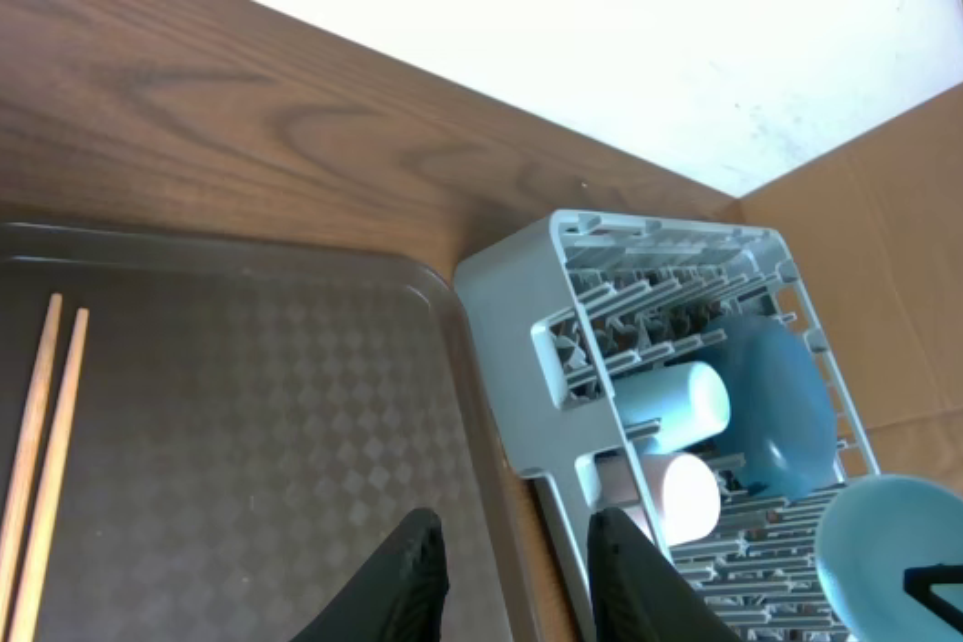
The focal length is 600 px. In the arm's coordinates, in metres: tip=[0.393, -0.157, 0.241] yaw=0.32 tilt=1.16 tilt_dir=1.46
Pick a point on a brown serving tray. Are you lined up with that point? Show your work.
Brown serving tray: at (283, 420)
Where the gripper would land if it went straight down: (114, 612)
Offset right in the image ≈ 0.052 m
Offset up in the image ≈ 0.100 m
Image right, in the arm's axes = (cos(yaw), sin(yaw)) = (cos(0.32), sin(0.32)) = (0.949, 0.315)
Image up, in the arm's axes = (-sin(yaw), cos(yaw)) = (-0.315, 0.949)
Move = offset right · image right + offset up · image up = 0.052 · (0.949, 0.315) + 0.100 · (-0.315, 0.949) = (0.018, 0.111) m
Goal = tip + move = (0.393, -0.157) + (0.018, 0.111) = (0.411, -0.046) m
Distance to move = √(0.018² + 0.111²) = 0.112 m
Lined up (within 0.02 m)? 0.112 ≥ 0.02, so no
